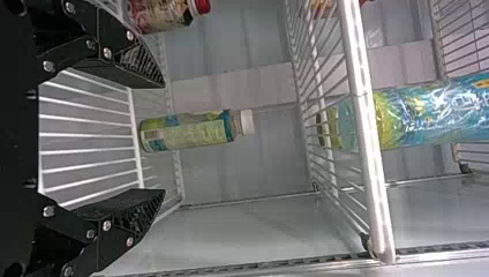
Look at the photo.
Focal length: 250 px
Input: Actual length of the bottle @ <180, 130>, please. In meters, please.
Output: 0.174
Input: Does the bottle @ <180, 130> stretch wider than 0.034 m? Return a boolean.
Output: true
